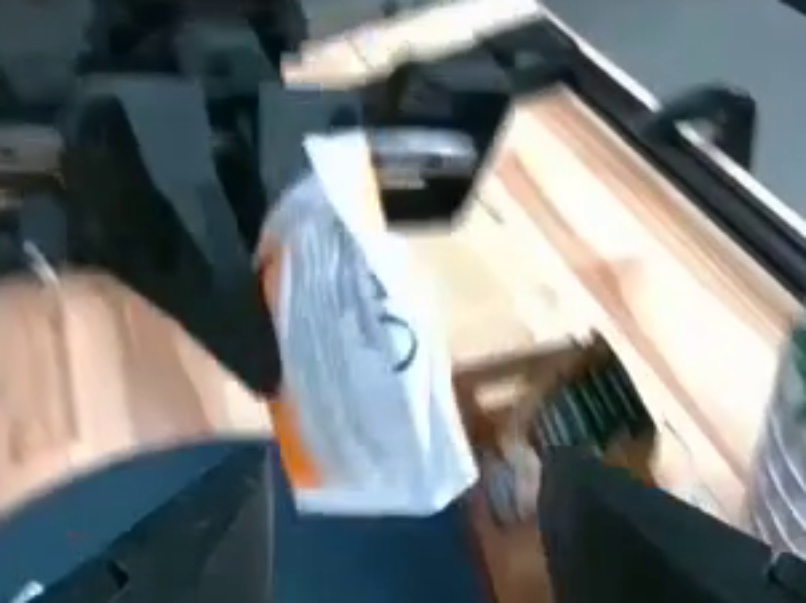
Operator: How long is the white Tazo sachet in reality? Use a full sentence.
Robot: The longest visible dimension of the white Tazo sachet is 68 mm.
